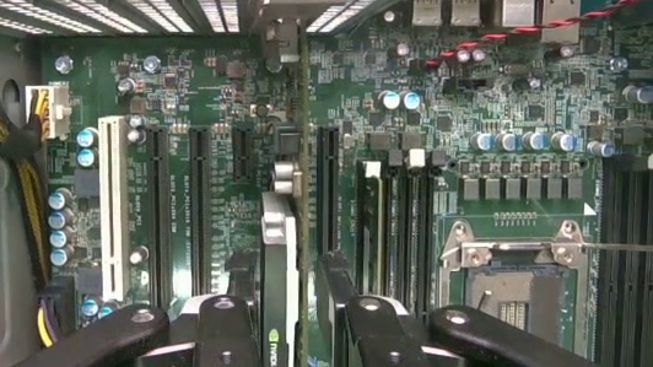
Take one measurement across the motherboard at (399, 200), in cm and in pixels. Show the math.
Real size ≈ 27.9 cm
Opposite edges: (49, 227), (617, 184)
Apparent size = √((617 − 49)² + (227 − 184)²) = 570 px
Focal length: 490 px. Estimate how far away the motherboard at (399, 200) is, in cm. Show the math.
Distance from the camera = focal length × real size ÷ apparent size = 490 × 27.9 ÷ 570 = 24.0 cm
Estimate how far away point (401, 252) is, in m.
0.238
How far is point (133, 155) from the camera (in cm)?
23.4
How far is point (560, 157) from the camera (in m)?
0.240
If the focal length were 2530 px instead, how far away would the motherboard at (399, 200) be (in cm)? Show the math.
Distance from the camera = focal length × real size ÷ apparent size = 2530 × 27.9 ÷ 570 = 123.8 cm
